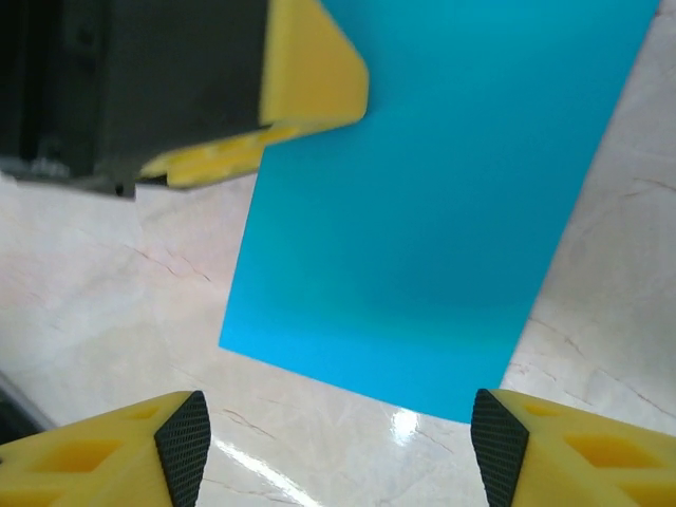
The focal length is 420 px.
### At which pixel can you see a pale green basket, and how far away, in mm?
This photo doesn't show any pale green basket.

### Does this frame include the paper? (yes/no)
Yes

